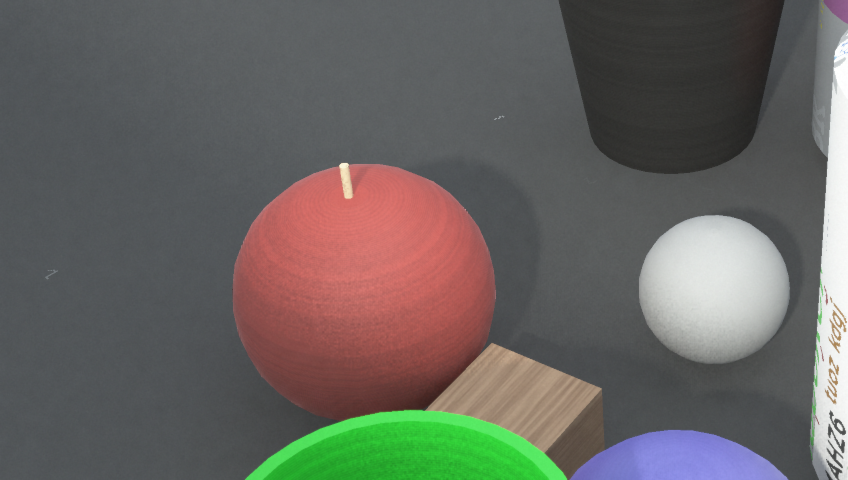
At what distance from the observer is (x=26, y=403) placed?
19.55 inches

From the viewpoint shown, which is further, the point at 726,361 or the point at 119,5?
the point at 119,5

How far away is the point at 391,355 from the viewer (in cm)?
43.5

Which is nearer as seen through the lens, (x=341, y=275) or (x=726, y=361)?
(x=341, y=275)

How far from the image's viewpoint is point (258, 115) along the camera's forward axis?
60.8 centimetres

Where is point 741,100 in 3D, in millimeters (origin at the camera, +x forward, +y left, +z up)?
(539, -104, 46)

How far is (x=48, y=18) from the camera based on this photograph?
2.236 ft

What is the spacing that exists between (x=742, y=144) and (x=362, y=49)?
0.160 meters

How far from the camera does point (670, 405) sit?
0.469 meters

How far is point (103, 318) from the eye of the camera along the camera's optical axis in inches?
20.65

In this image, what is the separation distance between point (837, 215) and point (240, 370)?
0.198 m

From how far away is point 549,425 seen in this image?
0.429m

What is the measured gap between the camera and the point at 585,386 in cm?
43.9

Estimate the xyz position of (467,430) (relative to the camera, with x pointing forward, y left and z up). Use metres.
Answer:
(0.326, -0.009, -0.038)

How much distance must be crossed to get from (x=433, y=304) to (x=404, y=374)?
0.021 meters

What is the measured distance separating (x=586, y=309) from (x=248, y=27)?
223 millimetres

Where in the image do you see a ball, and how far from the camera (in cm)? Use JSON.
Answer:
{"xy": [714, 289], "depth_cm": 45.2}
